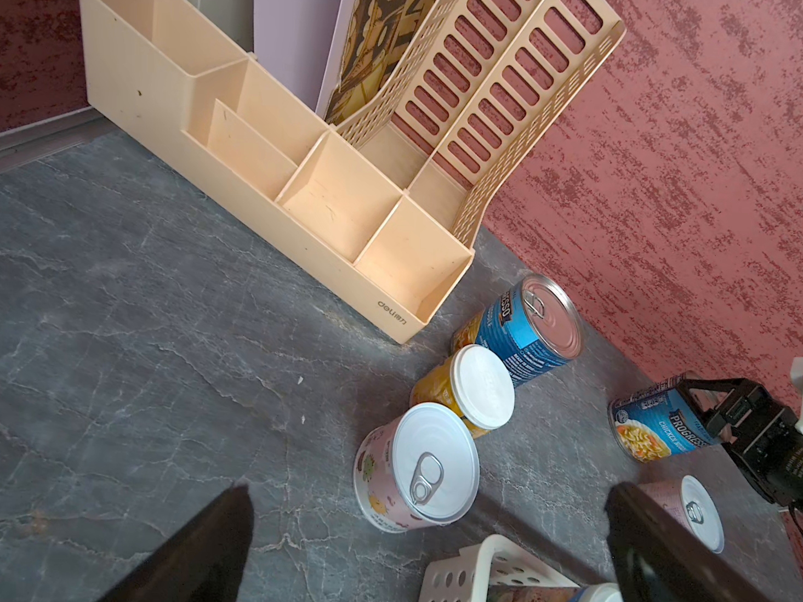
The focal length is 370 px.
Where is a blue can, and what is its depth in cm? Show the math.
Location: (658, 425)
Edge pixels: (615, 437), (695, 410)
Size in pixels = √((695 - 615)² + (437 - 410)²) = 84 px
Real size ≈ 10.6 cm
Distance from the camera = focal length × real size / size in pixels = 370 × 10.6 / 84 = 46.7 cm
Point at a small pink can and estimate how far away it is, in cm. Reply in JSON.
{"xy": [416, 468], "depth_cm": 25.0}
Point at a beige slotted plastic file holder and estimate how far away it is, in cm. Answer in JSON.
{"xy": [362, 208], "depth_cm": 35.0}
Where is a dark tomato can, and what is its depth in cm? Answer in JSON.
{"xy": [529, 327], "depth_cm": 32.4}
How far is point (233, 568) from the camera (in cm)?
8.7
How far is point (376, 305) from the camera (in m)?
0.34
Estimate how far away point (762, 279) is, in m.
0.53
